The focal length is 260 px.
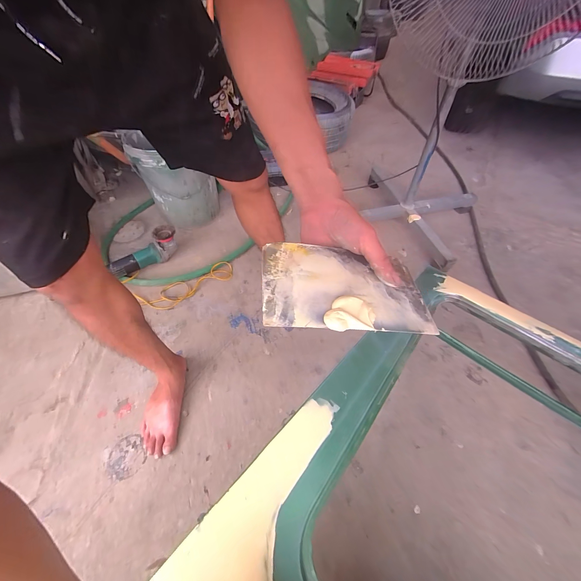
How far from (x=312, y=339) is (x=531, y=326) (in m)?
0.551

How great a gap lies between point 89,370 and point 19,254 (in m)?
0.551

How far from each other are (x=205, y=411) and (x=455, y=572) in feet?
2.078

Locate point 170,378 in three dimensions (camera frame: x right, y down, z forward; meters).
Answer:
(-0.312, 0.230, 0.686)

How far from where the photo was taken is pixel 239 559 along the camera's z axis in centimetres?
33.8

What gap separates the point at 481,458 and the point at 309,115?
2.736 ft

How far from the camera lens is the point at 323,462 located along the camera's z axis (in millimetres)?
419

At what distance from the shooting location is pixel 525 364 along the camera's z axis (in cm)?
78.5

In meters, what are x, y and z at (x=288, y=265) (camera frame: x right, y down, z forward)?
(-0.002, -0.025, 0.266)

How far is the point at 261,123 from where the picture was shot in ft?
1.021

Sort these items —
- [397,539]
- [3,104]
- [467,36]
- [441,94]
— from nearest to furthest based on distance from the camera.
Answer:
[3,104]
[397,539]
[467,36]
[441,94]

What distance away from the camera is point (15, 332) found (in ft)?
2.814

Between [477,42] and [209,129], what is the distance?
694 millimetres

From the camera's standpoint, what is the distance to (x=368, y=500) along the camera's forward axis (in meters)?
0.600

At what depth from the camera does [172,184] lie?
98.9 centimetres

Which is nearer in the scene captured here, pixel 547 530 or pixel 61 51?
pixel 61 51

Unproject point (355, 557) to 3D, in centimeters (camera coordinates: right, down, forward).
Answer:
(13.5, 55.2, 54.6)

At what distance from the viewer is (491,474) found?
2.072 feet

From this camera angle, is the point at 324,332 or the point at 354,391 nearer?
the point at 354,391

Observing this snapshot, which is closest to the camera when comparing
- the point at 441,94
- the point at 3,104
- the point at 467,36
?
the point at 3,104

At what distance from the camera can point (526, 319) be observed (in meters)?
0.636

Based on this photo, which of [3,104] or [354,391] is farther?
[354,391]

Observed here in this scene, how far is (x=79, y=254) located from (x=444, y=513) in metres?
0.893
